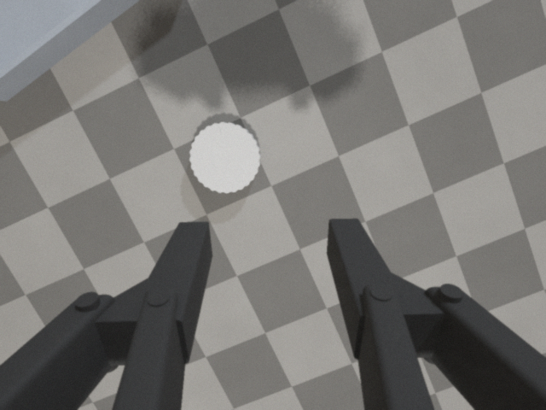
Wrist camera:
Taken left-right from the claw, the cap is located 24 mm to the left.
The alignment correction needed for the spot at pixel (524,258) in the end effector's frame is 161 mm to the right and 71 mm down.
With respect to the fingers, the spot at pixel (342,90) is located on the right.
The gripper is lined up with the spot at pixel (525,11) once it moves 142 mm to the right and 65 mm up.
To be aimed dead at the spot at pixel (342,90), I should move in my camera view up.
